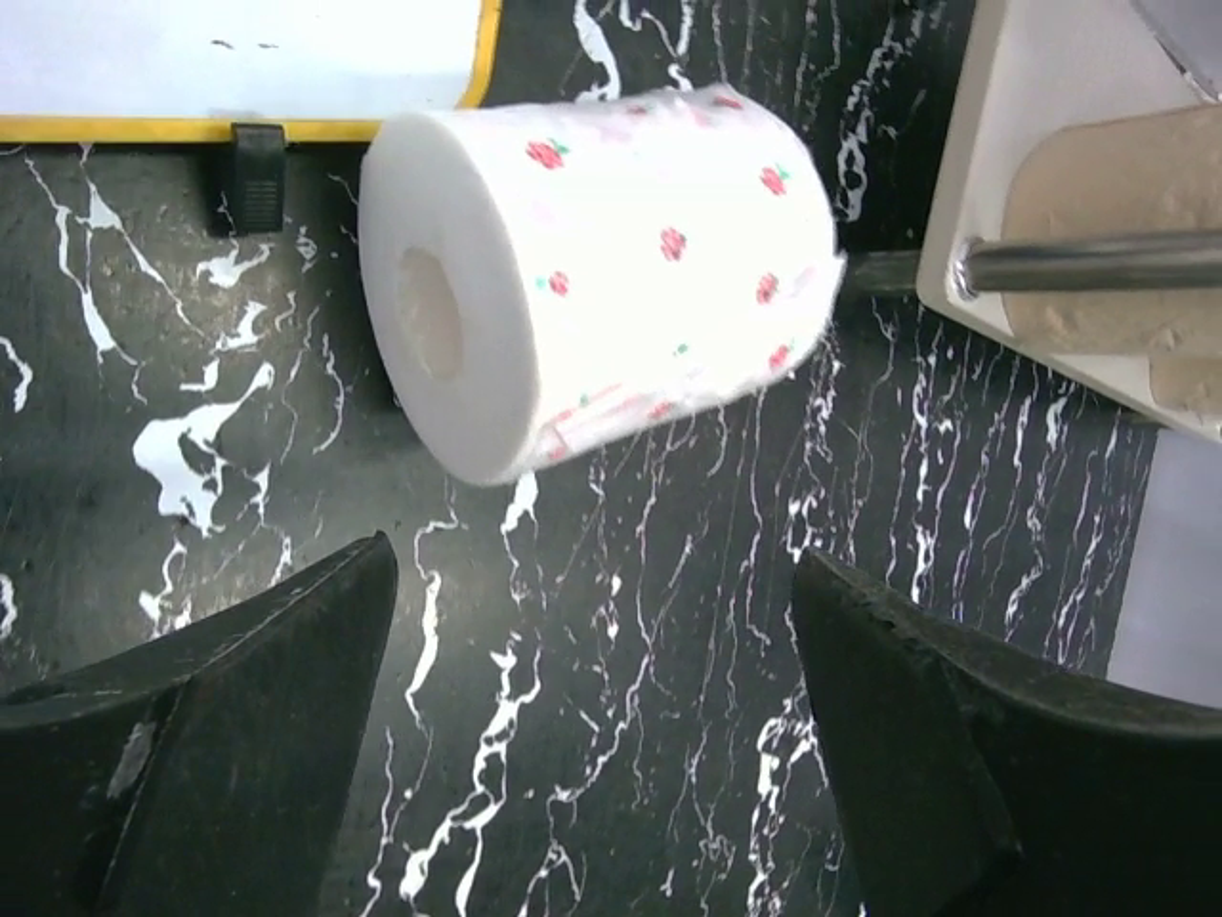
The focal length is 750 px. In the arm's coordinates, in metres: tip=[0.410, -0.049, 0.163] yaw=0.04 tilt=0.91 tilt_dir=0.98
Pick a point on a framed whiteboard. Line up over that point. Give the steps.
Framed whiteboard: pixel (107, 71)
Where the gripper would land: (345, 457)
Error right in the picture ≈ -0.064 m
Error up in the picture ≈ 0.105 m
Picture right, in the arm's axes = (cos(yaw), sin(yaw)) = (cos(0.04), sin(0.04)) = (0.999, 0.040)
Picture up, in the arm's axes = (-sin(yaw), cos(yaw)) = (-0.040, 0.999)
Move = error right × picture right + error up × picture up = -0.064 × (0.999, 0.040) + 0.105 × (-0.040, 0.999) = (-0.068, 0.102) m
New position = tip + move = (0.410, -0.049) + (-0.068, 0.102) = (0.342, 0.053) m
Length of the move = √((-0.068)² + 0.102²) = 0.123 m
Lined up before moving (within 0.02 m)? 0.123 ≥ 0.02, so no
